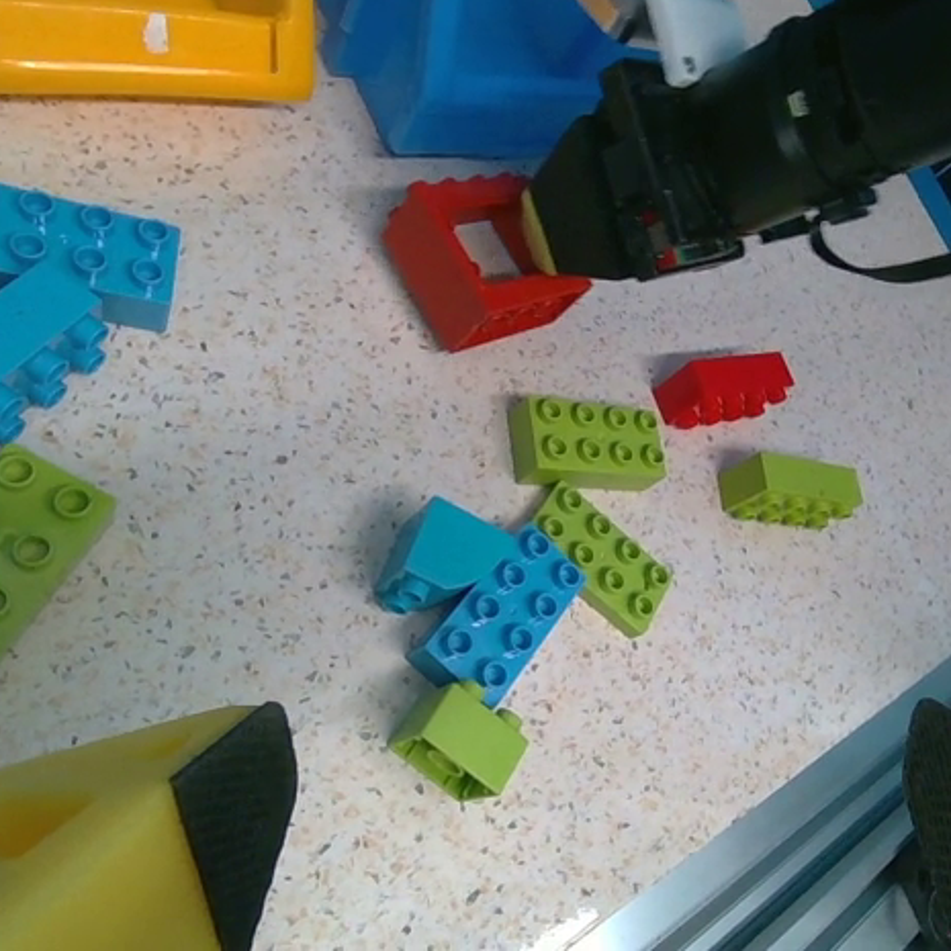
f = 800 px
From the red lego at (x=710, y=389) to the blue brick at (x=489, y=639): what is the 3D move in camera-relative left/right, up/down and forward/back? Report lengths in centimetres. A rough figure will do. Positive means left and up and forward. Answer in JSON.
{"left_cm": 9, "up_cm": -9, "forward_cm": -9}
If the fingertips moved straight toward the lime green lego at (x=624, y=587) and could travel 51 centimeters, would they fall short of it? Answer in JSON.
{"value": false}
